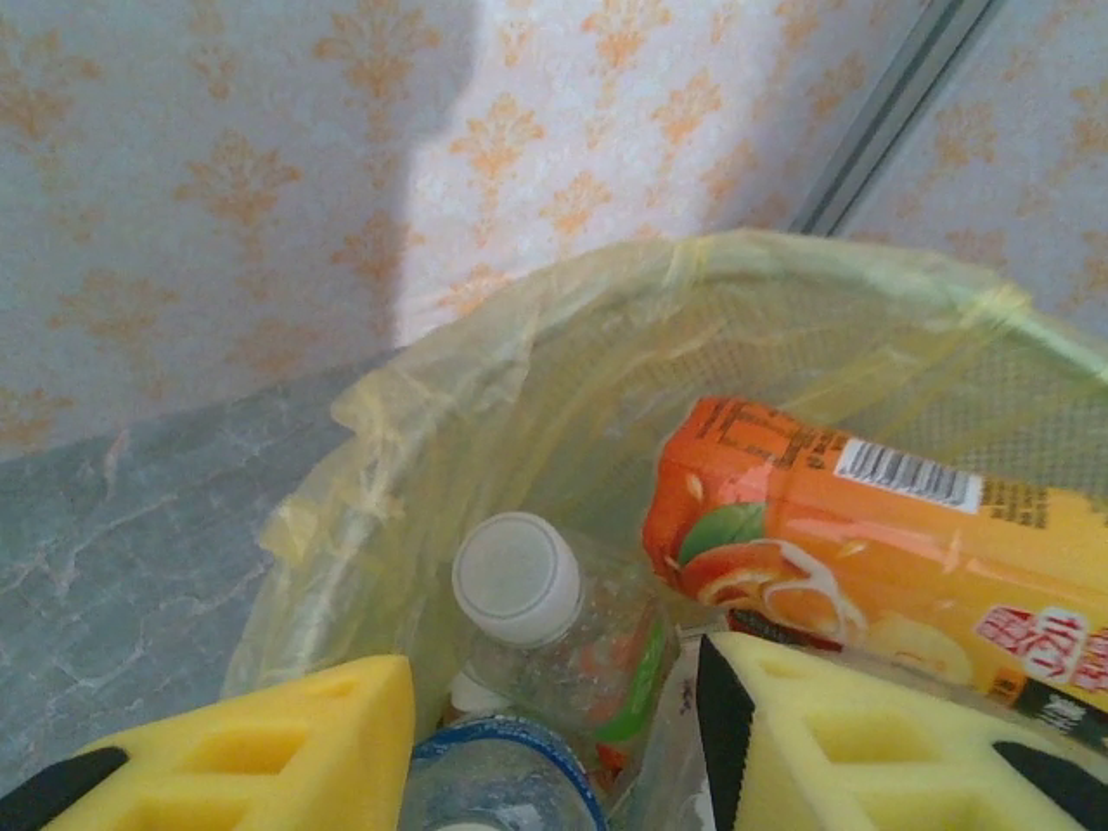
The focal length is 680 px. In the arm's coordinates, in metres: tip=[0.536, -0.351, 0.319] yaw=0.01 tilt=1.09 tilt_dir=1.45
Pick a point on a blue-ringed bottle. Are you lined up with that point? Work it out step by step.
Blue-ringed bottle: at (502, 771)
Going straight down, the gripper lands at: (473, 766)
Error right in the image ≈ 0.006 m
Error up in the image ≈ -0.001 m
Image right, in the arm's axes = (cos(yaw), sin(yaw)) = (cos(0.01), sin(0.01)) = (1.000, 0.010)
Image up, in the arm's axes = (-sin(yaw), cos(yaw)) = (-0.010, 1.000)
Move = error right · image right + error up · image up = 0.006 · (1.000, 0.010) + (-0.001) · (-0.010, 1.000) = (0.006, -0.001) m
Goal = tip + move = (0.536, -0.351) + (0.006, -0.001) = (0.542, -0.352) m
Distance to move = √(0.006² + (-0.001)²) = 0.006 m
Lined up (within 0.02 m)? 0.006 < 0.02, so yes
